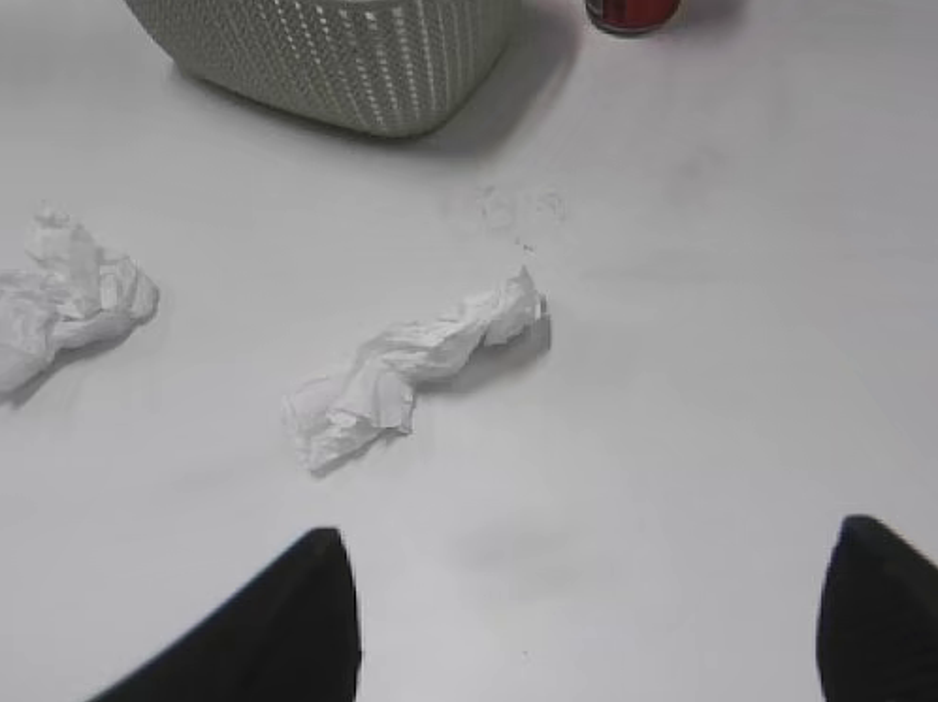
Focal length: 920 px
Measured sideways from the fingers, the position of the basket seen at (x=334, y=46) is eleven centimetres left.
Along the tool axis, the basket seen at (x=334, y=46) sits beyond the tool tip by thirty-five centimetres.
